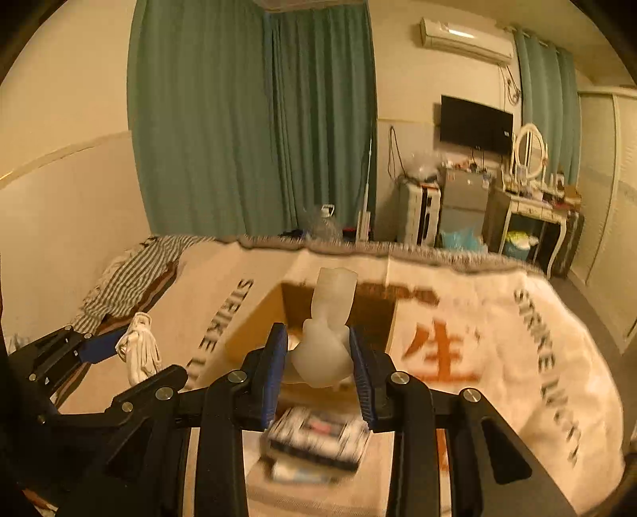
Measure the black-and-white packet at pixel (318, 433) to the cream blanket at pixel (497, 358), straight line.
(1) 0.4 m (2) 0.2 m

1

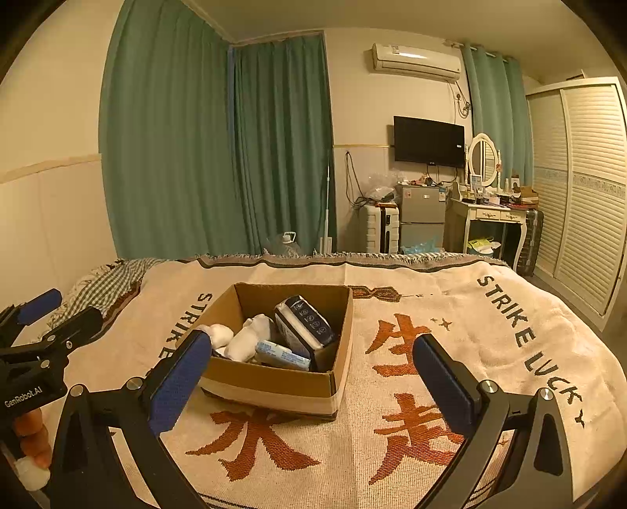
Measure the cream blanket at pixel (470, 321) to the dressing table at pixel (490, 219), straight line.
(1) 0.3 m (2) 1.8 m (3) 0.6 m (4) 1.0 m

2

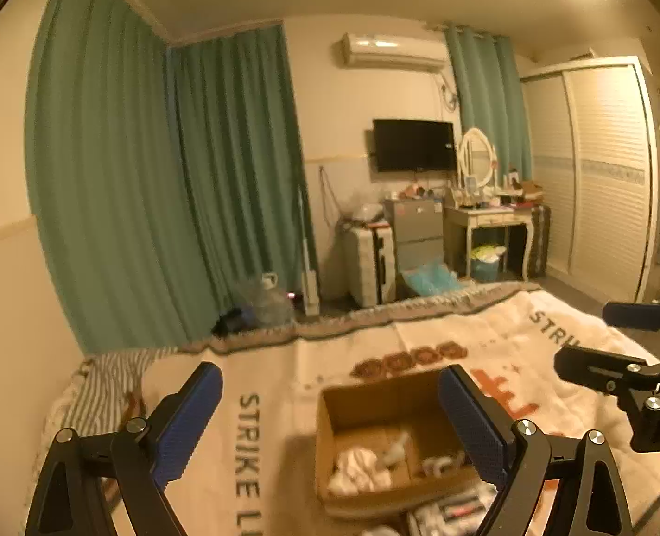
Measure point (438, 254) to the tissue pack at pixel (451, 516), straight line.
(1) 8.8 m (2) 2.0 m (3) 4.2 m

2

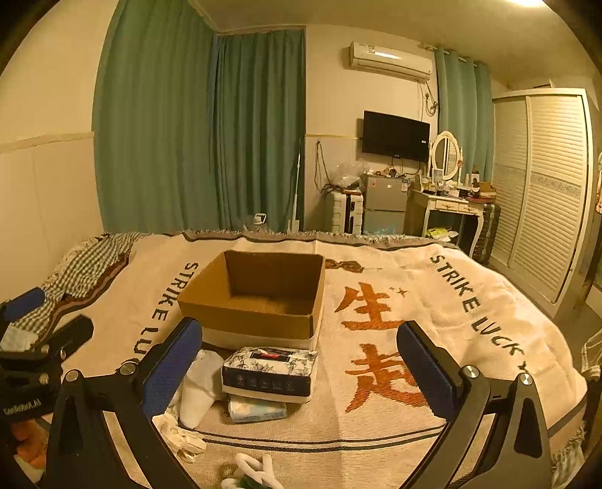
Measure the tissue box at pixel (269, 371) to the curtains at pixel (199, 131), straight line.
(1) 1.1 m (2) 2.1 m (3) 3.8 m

2

